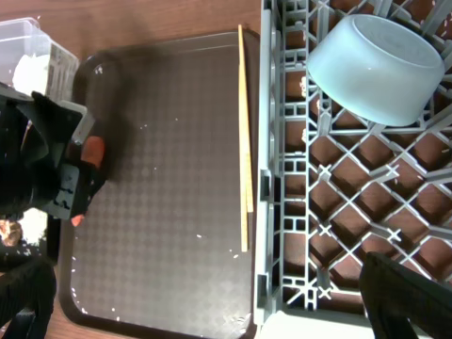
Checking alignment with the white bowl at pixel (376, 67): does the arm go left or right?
The lateral correction needed for the white bowl is to the right.

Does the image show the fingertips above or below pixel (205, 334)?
The fingertips appear above pixel (205, 334) in the image.

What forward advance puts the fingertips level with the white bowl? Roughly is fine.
In the pointing direction, the distance still to close between the jaws and the white bowl is 18 centimeters.

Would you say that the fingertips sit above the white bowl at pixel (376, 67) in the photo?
No.

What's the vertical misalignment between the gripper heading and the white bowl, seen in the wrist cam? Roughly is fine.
The up/down move of the end effector in its own frame that lines it up with the white bowl is 4 centimeters up.

